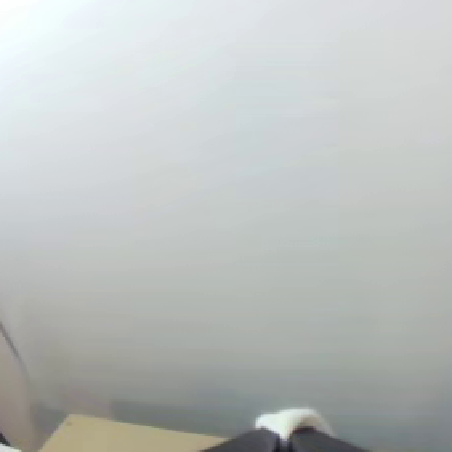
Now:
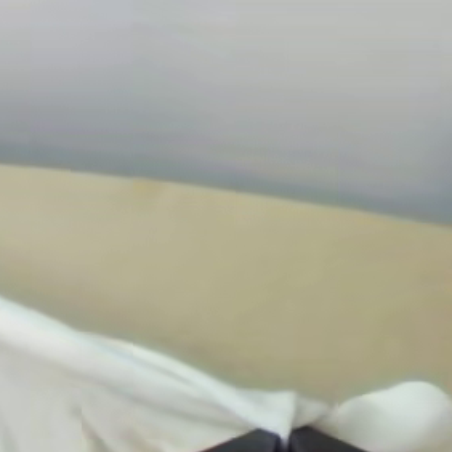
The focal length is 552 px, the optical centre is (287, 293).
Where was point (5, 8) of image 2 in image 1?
[223, 318]
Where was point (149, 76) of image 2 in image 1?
[347, 366]
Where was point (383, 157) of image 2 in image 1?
out of view
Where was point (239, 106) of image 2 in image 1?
[414, 382]
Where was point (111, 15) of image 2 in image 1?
[313, 328]
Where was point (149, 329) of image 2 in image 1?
out of view
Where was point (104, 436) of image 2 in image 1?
out of view
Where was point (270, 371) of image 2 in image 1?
out of view
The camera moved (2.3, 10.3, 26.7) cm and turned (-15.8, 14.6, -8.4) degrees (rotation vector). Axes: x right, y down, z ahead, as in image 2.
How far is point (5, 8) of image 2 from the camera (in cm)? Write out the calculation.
Match in image 1: (223, 318)
Lens distortion: too large to triangulate
Estimated depth: about 49.9 cm
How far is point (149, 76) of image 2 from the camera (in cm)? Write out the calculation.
Match in image 1: (347, 366)
Lens distortion: too large to triangulate
Estimated depth: about 51.5 cm
